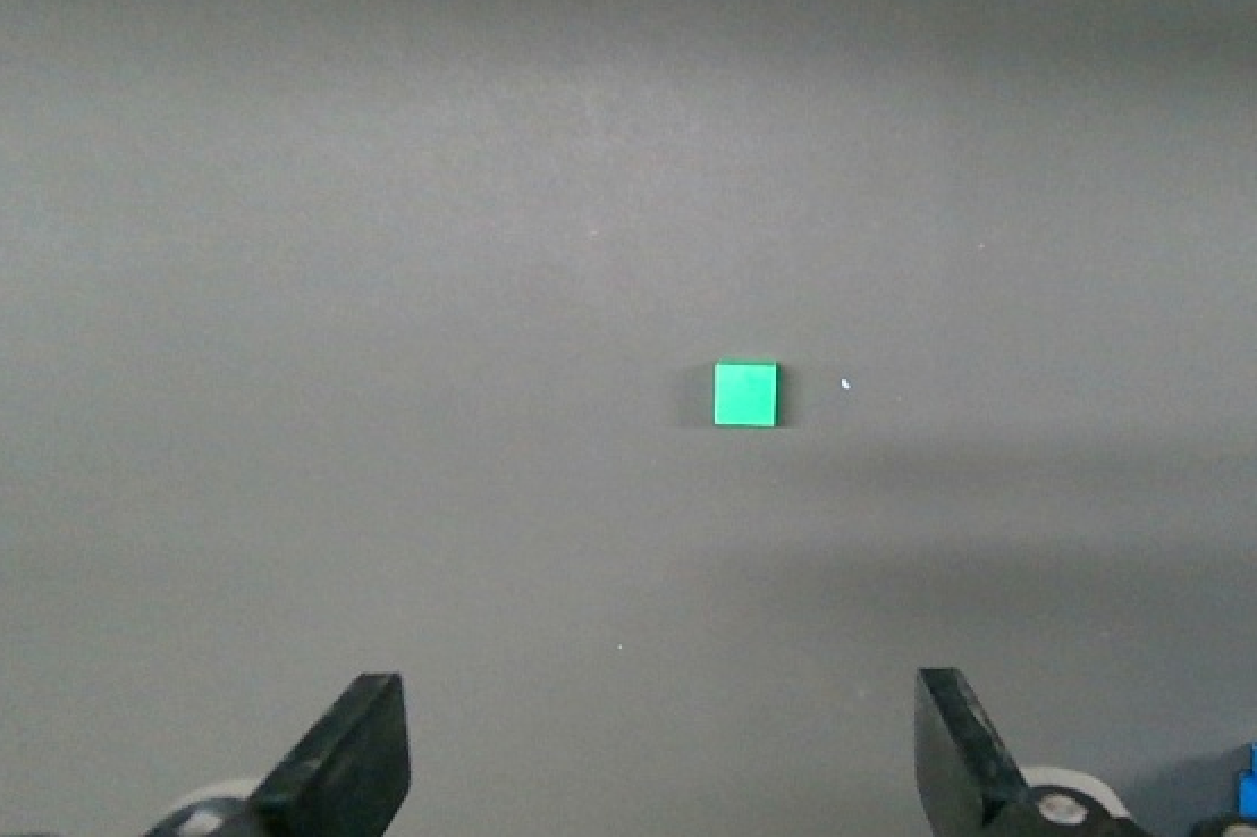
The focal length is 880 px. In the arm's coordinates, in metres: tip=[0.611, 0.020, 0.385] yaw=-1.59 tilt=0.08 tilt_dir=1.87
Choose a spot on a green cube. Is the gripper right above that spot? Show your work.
Green cube: pixel (745, 386)
Spot straight below the gripper: (753, 425)
Error right in the image ≈ -0.003 m
Error up in the image ≈ 0.028 m
Image right, in the arm's axes = (cos(yaw), sin(yaw)) = (cos(-1.59), sin(-1.59)) = (-0.019, -1.000)
Image up, in the arm's axes = (-sin(yaw), cos(yaw)) = (1.000, -0.019)
Move = error right * image right + error up * image up = -0.003 * (-0.019, -1.000) + 0.028 * (1.000, -0.019) = (0.028, 0.002) m
Goal = tip + move = (0.611, 0.020) + (0.028, 0.002) = (0.639, 0.022) m
Length of the move = sqrt(0.028^2 + 0.002^2) = 0.028 m
Lined up (within 0.02 m)? 0.028 >= 0.02, so no
